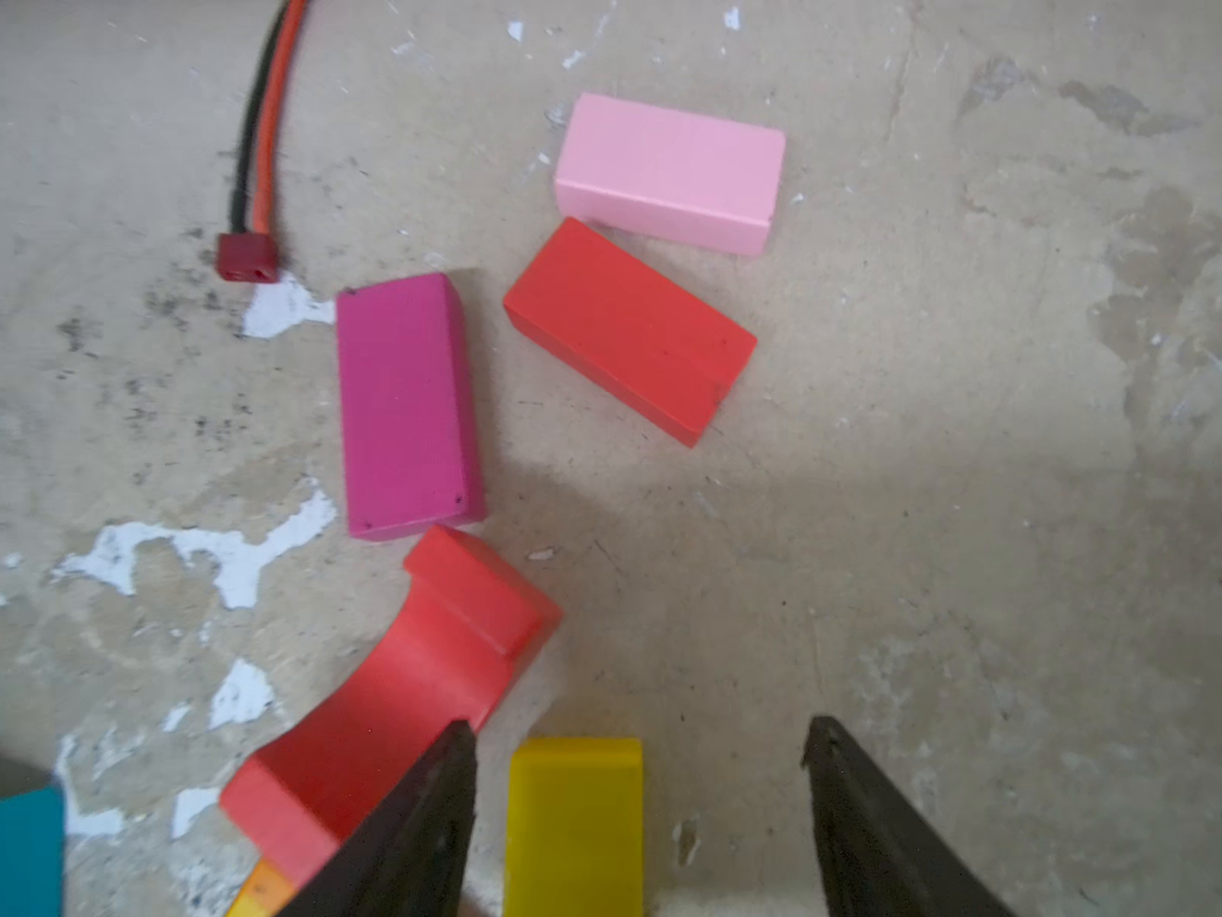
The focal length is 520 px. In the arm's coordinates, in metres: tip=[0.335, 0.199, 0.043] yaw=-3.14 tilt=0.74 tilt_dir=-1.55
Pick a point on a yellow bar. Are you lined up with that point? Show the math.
Yellow bar: pixel (573, 824)
Where the gripper would land if lowered straight down: (636, 716)
Error right in the image ≈ -0.013 m
Error up in the image ≈ -0.018 m
Image right, in the arm's axes = (cos(yaw), sin(yaw)) = (cos(-3.14), sin(-3.14)) = (-1.000, -0.002)
Image up, in the arm's axes = (-sin(yaw), cos(yaw)) = (0.002, -1.000)
Move = error right × image right + error up × image up = -0.013 × (-1.000, -0.002) + (-0.018) × (0.002, -1.000) = (0.013, 0.018) m
Target = tip + move = (0.335, 0.199) + (0.013, 0.018) = (0.348, 0.217) m
Distance to move = √(0.013² + 0.018²) = 0.022 m
Lined up (within 0.02 m)? 0.022 ≥ 0.02, so no
